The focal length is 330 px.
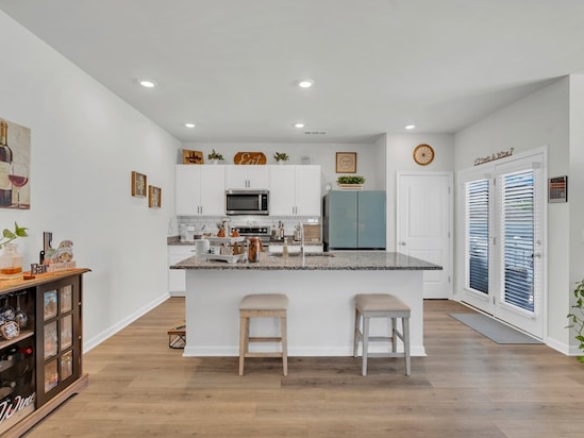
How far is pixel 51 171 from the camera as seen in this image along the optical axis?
8.54 feet

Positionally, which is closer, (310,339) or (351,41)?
(351,41)

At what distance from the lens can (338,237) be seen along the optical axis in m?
5.08

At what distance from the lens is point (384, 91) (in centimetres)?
347

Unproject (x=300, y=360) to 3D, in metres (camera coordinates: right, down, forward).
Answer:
(0.07, 1.26, 2.91)

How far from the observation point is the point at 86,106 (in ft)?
9.99

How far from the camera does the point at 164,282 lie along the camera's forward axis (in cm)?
502

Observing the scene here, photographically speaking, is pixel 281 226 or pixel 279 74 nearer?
pixel 279 74

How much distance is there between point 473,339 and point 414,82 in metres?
2.71

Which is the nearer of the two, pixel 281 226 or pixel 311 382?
pixel 311 382

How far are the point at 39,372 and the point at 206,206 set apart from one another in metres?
3.65

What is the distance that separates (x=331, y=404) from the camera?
2243 mm

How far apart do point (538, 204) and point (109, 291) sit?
460 cm

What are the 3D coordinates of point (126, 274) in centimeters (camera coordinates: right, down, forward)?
(-194, 65, 378)

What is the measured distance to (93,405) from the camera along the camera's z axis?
221 cm

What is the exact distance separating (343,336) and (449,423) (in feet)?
3.72

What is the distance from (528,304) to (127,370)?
4.08 metres

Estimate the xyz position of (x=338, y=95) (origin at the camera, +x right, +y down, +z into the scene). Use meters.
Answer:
(0.50, -1.34, 3.54)

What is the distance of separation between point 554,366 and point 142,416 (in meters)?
3.33

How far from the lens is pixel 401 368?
2.79 meters

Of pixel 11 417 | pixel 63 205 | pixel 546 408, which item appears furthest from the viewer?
pixel 63 205

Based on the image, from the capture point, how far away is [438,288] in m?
5.17

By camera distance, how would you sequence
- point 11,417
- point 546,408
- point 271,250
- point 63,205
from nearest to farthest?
point 11,417
point 546,408
point 63,205
point 271,250
